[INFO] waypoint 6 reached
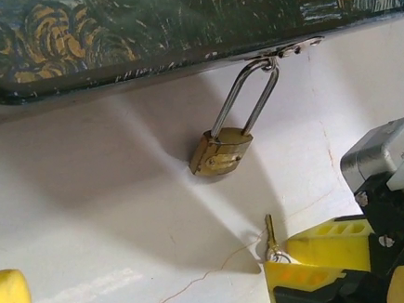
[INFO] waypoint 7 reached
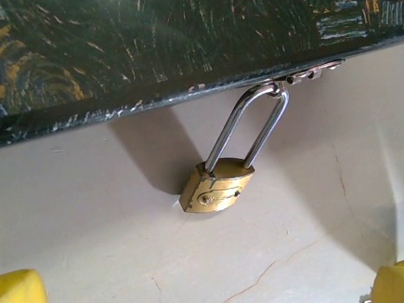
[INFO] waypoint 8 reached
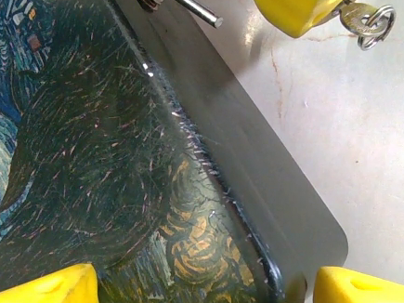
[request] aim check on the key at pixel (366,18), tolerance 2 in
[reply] No.
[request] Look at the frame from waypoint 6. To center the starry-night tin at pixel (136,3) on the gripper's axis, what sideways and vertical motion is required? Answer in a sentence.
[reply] In the wrist camera view, aligning the jaws with the starry-night tin at pixel (136,3) takes a move of 0.8 in left and 2.6 in up.
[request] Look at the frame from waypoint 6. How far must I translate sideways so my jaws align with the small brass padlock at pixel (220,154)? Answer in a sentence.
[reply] To line the gripper up with the small brass padlock at pixel (220,154), it needs to move 0.3 in right.
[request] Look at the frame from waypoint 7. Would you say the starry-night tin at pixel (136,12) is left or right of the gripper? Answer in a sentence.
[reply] To line up with the starry-night tin at pixel (136,12), the gripper must shift left.
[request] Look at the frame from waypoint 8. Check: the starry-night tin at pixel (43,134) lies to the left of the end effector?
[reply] Yes.
